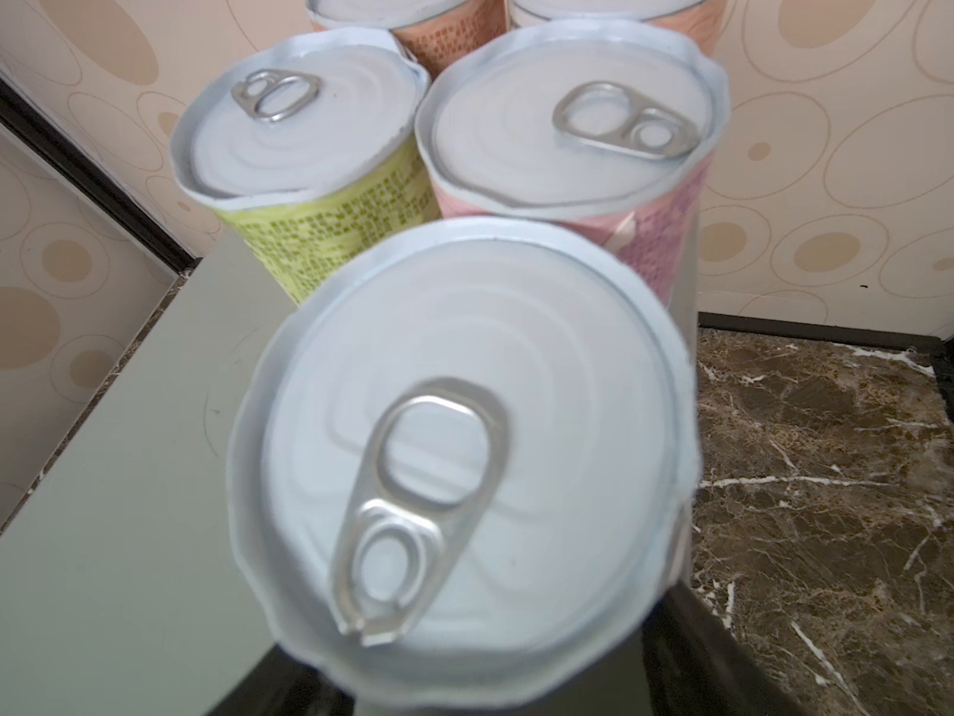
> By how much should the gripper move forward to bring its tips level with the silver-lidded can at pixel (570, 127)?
4.5 cm.
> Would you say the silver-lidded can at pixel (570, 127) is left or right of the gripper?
Right.
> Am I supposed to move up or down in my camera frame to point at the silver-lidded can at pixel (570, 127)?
Up.
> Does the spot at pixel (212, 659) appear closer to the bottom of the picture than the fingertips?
Yes.
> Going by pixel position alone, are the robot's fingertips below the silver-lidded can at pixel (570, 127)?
Yes.
